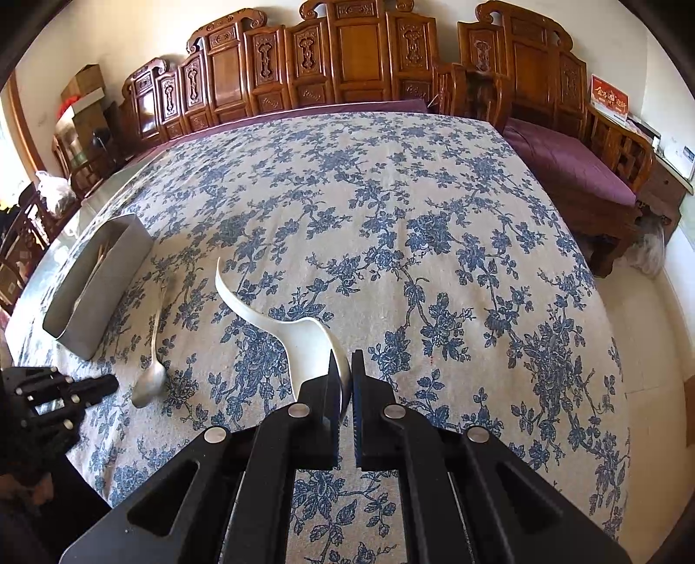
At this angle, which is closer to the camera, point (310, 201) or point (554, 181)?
point (310, 201)

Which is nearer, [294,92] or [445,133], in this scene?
[445,133]

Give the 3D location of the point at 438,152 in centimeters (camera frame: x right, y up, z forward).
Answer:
(15.0, 22.9, 37.5)

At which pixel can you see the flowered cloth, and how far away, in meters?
(434, 226), 0.265 meters

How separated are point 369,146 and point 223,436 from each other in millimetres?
449

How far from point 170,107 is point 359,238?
176.3cm

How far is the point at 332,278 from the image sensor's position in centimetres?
23.6

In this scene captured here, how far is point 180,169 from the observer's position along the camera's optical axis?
48.1 cm

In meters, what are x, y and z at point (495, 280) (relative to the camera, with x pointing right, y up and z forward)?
(0.135, 0.012, 0.216)

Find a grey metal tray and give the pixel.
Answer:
[101, 290]

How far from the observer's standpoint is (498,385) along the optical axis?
16.1 centimetres

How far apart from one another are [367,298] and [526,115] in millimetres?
1319

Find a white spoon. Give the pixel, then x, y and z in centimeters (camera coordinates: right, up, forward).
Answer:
(307, 350), at (-2.1, -3.1, 14.4)

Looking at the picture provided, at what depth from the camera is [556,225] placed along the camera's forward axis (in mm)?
254

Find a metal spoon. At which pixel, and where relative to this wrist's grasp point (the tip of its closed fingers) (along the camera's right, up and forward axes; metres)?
[152, 347], offset (-0.192, -0.017, 0.080)

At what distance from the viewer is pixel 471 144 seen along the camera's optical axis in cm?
39.7

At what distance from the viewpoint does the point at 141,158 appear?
1149mm

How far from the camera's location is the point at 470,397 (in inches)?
6.31

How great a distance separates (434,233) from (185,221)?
1.105 ft

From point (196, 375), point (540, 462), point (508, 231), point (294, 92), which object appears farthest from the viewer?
point (294, 92)

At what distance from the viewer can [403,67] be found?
0.85 m
